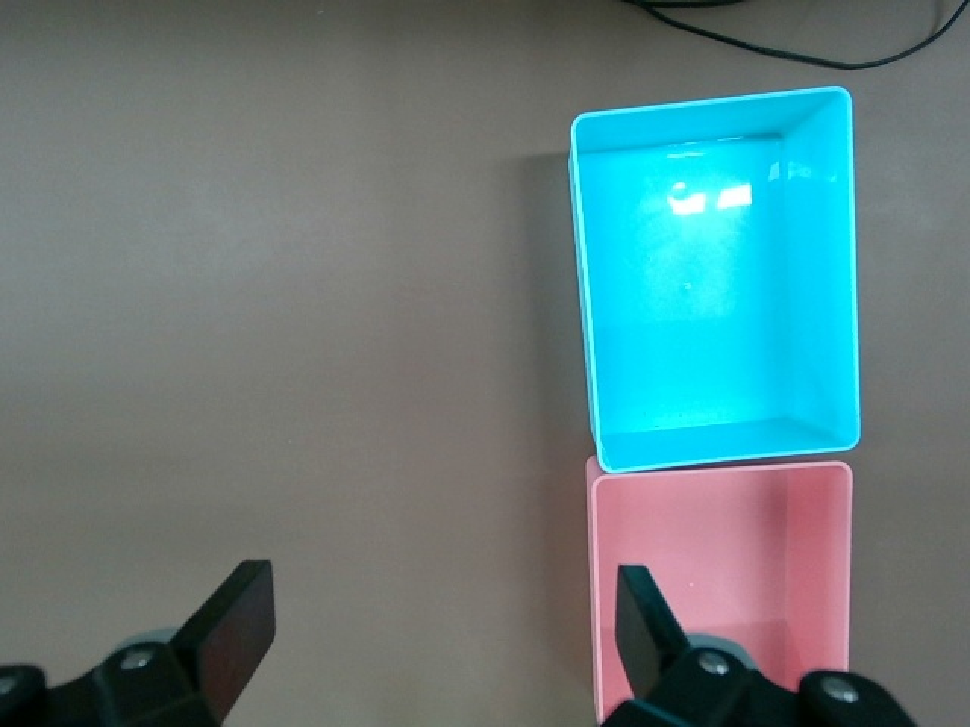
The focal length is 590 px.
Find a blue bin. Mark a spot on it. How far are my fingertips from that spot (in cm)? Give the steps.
Where the fingertips would meet: pixel (450, 579), depth ~ 16.4 cm
Blue bin: pixel (716, 208), depth ~ 60.3 cm
Forward = object depth - fingertip depth = 60.3 - 16.4 = 43.9 cm
Right of the fingertips ~ 24.6 cm
Down from the fingertips ~ -22.3 cm
Straight-line distance = sqrt(forward**2 + right**2 + down**2) = sqrt(43.9**2 + 24.6**2 + (-22.3)**2) = 55.0 cm
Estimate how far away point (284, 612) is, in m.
0.660
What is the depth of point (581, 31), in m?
0.586
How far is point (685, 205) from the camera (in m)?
0.603
